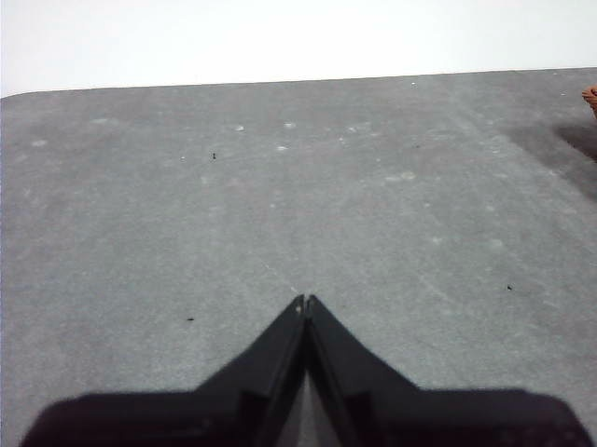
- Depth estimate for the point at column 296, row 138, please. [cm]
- 50.6 centimeters
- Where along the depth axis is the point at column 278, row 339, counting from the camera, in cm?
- 10.0 centimeters
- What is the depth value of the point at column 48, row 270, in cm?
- 31.2 centimeters
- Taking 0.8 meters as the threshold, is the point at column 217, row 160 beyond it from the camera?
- no
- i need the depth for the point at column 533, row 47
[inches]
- 27.9 inches
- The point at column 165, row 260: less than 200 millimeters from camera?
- no
